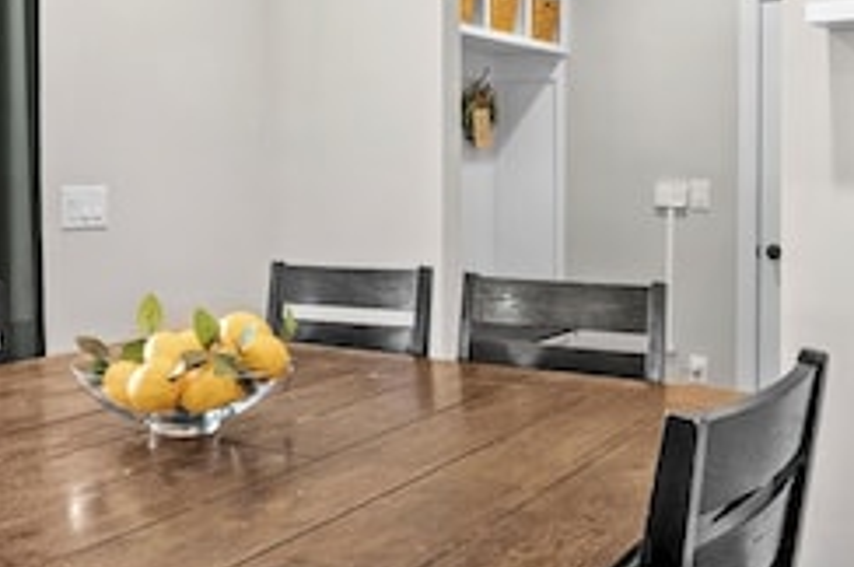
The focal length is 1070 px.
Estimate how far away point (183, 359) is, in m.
1.542
